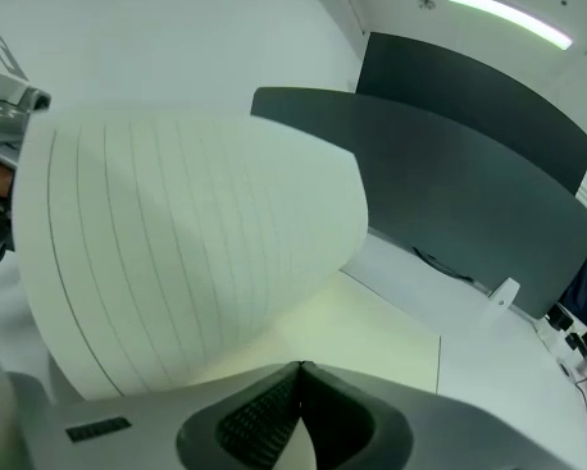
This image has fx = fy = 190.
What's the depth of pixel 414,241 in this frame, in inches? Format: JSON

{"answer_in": 13.3}

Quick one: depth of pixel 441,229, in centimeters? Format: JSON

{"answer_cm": 30.3}

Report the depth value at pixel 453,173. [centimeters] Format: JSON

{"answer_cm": 27.2}

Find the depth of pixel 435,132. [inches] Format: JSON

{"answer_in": 10.8}

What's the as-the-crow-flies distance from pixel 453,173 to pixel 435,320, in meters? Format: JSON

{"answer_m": 0.254}

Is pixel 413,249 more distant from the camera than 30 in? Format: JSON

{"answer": false}

